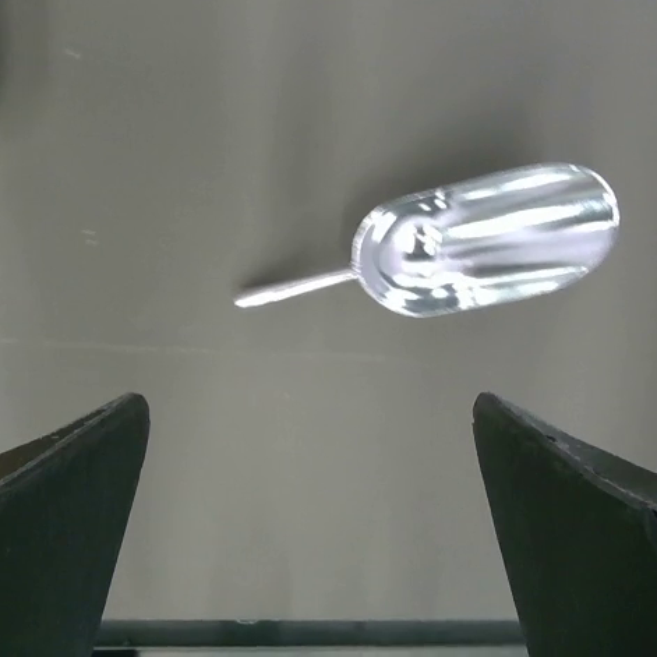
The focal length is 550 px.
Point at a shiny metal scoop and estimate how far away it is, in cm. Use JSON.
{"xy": [484, 242], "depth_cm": 27.2}
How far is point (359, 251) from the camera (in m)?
0.268
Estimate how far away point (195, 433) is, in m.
0.311
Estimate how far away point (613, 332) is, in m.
0.318
